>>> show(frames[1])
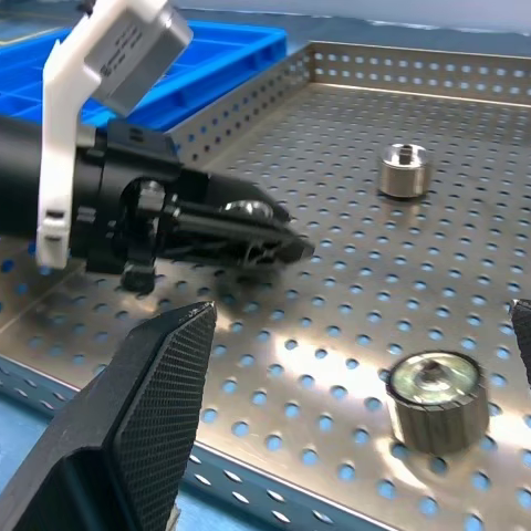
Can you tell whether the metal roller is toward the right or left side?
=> right
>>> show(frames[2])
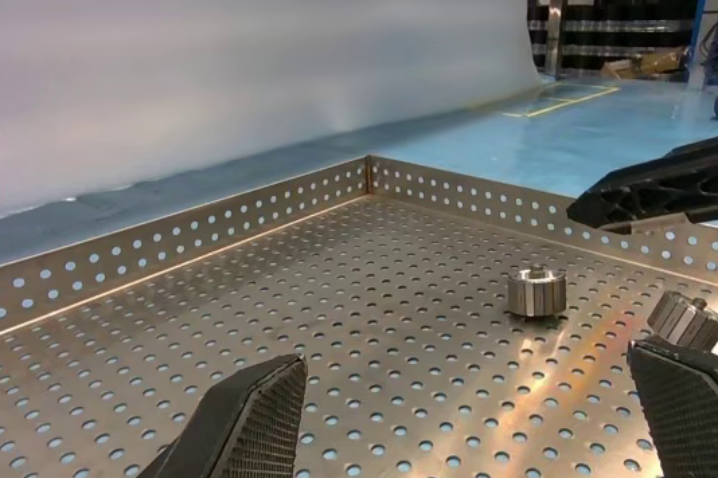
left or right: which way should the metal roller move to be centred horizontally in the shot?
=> left
